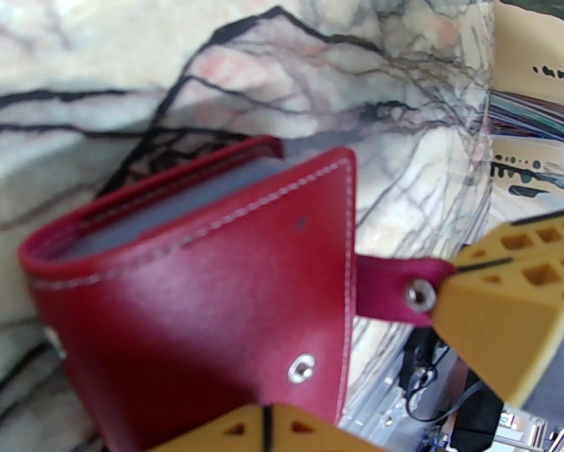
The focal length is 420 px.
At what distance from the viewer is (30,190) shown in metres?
0.062

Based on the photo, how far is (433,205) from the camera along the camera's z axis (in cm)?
28.0

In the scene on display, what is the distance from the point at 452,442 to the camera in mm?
617

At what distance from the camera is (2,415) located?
6.1 cm

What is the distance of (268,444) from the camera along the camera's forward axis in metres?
0.071

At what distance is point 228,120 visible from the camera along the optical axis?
9.9cm

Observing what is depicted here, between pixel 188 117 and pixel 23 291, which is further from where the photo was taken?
pixel 188 117

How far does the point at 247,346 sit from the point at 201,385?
0.041ft

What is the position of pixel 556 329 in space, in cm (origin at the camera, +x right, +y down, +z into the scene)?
(6.6, 2.5, 8.0)

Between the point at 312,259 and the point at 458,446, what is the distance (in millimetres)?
711

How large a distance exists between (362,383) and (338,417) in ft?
0.384

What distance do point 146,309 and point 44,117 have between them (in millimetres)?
37

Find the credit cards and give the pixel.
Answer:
(154,215)

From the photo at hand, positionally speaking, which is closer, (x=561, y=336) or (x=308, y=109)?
(x=561, y=336)

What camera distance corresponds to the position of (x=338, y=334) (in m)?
0.108

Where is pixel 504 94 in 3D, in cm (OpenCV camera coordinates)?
(28.4, -16.3, 45.0)

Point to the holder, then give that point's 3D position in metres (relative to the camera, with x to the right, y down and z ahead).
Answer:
[198,294], at (-0.014, 0.011, 0.069)

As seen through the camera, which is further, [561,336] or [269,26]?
[269,26]

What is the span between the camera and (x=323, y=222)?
0.089m
